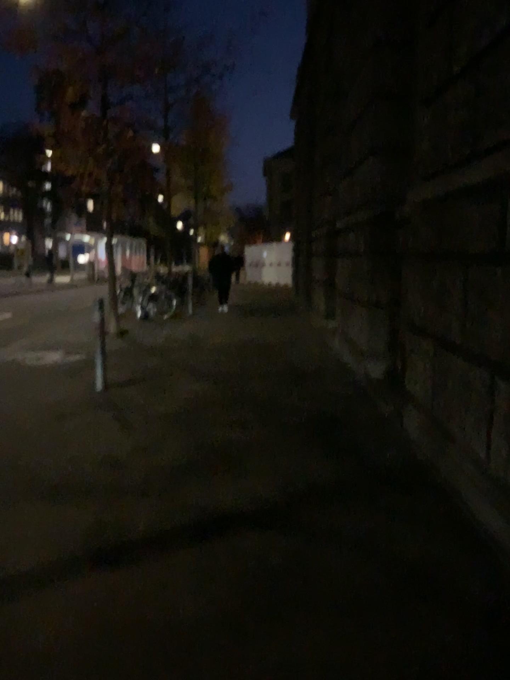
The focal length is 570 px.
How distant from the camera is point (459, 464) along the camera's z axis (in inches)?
123

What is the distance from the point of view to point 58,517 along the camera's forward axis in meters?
2.91

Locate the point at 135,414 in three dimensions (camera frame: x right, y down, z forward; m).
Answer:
(-0.99, 0.69, 4.77)

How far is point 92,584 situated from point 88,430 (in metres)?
2.16

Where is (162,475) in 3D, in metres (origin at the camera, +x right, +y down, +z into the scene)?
(-0.55, 0.86, 3.42)

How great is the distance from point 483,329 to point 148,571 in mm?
1971

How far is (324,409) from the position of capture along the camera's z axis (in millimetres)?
4840

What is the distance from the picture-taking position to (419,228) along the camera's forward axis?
389 cm

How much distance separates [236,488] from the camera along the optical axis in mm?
3234

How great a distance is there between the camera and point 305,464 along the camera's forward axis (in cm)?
359

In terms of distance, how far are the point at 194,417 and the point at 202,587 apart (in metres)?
2.42

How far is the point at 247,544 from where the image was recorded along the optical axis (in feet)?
8.59

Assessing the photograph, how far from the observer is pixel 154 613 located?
2.11m

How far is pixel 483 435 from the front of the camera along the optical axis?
2.86m

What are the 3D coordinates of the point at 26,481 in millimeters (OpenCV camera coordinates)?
(-1360, 887, 3408)
